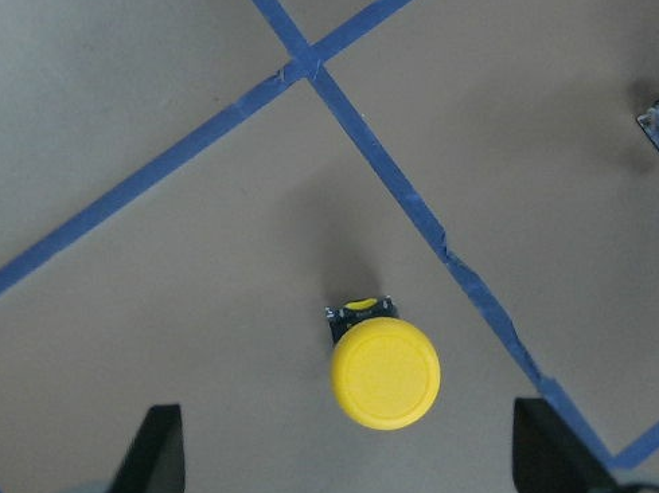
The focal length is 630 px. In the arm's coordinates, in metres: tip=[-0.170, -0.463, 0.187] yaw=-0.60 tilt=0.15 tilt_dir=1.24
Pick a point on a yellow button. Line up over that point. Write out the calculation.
Yellow button: pixel (386, 370)
Going straight down, the gripper lands at: (338, 345)
Error right in the image ≈ 0.019 m
Error up in the image ≈ -0.010 m
Image right, in the arm's axes = (cos(yaw), sin(yaw)) = (cos(-0.60), sin(-0.60)) = (0.825, -0.565)
Image up, in the arm's axes = (-sin(yaw), cos(yaw)) = (0.565, 0.825)
Move = error right × image right + error up × image up = 0.019 × (0.825, -0.565) + (-0.010) × (0.565, 0.825) = (0.010, -0.019) m
New position = tip + move = (-0.170, -0.463) + (0.010, -0.019) = (-0.160, -0.482) m
Distance to move = √(0.010² + (-0.019)²) = 0.021 m
Lined up before the move (within 0.02 m)? 0.021 ≥ 0.02, so no
